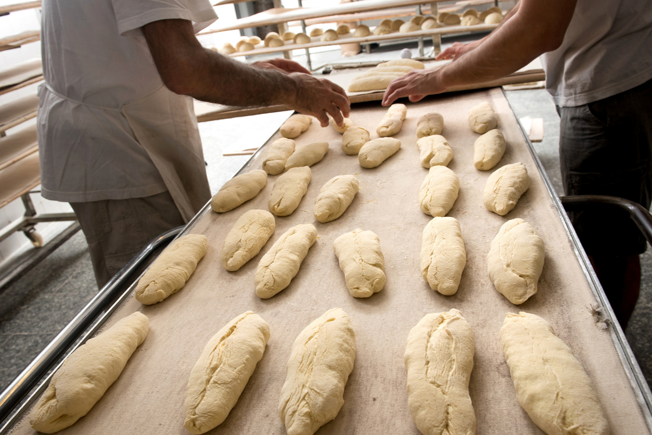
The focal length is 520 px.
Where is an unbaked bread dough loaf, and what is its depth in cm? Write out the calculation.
Pixel: (515, 260)
Endpoints: (514, 303), (517, 218)
Size in pixels = sqrt((517 - 514)^2 + (303 - 218)^2) = 85 px
True size: about 13.0 cm
Distance from the camera = focal length * true size / size in pixels = 520 * 13.0 / 85 = 79.5 cm
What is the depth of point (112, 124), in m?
1.085
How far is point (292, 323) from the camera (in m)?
0.787
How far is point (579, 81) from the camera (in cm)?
103.1
